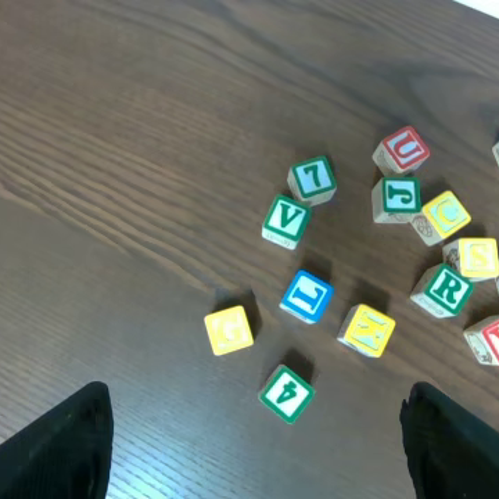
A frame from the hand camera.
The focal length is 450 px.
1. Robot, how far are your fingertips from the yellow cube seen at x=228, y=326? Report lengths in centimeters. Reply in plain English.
23.8 cm.
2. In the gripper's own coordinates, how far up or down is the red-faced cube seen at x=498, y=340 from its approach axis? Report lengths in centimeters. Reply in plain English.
Go 13.4 cm down.
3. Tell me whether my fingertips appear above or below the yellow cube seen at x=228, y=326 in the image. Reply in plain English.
In the image, the fingertips are below the yellow cube seen at x=228, y=326.
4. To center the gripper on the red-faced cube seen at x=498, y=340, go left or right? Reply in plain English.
The answer is right.
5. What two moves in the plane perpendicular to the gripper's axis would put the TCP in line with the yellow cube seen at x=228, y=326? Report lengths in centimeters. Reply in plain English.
It's 1.9 cm left and 12.4 cm down in the gripper's frame.
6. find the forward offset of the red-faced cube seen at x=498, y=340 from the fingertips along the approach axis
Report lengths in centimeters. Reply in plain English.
Still 19.8 cm.
